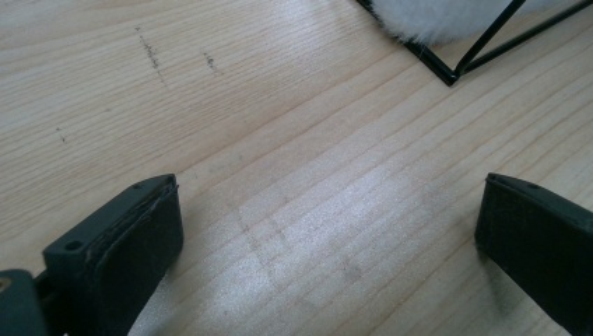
[request] Is the surface at (386, 314) or is the surface at (76, 104) the farther one from the camera?
[reply] the surface at (76, 104)
[request] Estimate the camera's range to the surface at (376, 35). Measure in centimeters.
[reply] 14.0 centimetres
[request] which one is more distant the surface at (277, 185) or the surface at (44, 80)
[reply] the surface at (44, 80)
[request] Could you check if the surface at (326, 100) is closer to the camera than 7 centimetres?
[reply] no
[request] i need the depth for the surface at (362, 81)
Measure in centimeters.
[reply] 12.8 centimetres
